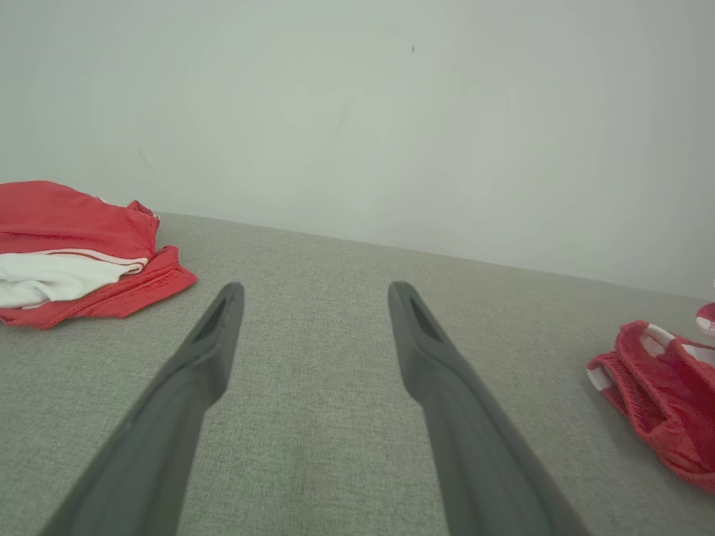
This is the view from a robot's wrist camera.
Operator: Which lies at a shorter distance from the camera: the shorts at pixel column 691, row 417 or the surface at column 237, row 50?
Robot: The shorts at pixel column 691, row 417 is nearer.
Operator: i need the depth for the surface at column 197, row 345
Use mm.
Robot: It's about 81 mm away.
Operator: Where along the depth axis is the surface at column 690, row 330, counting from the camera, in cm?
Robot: The depth is 43.4 cm.
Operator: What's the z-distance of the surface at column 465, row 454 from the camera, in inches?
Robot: Maybe 2.5 in.
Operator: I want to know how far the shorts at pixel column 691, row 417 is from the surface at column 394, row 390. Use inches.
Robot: 7.3 in or so.
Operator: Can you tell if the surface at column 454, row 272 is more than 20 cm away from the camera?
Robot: Yes.
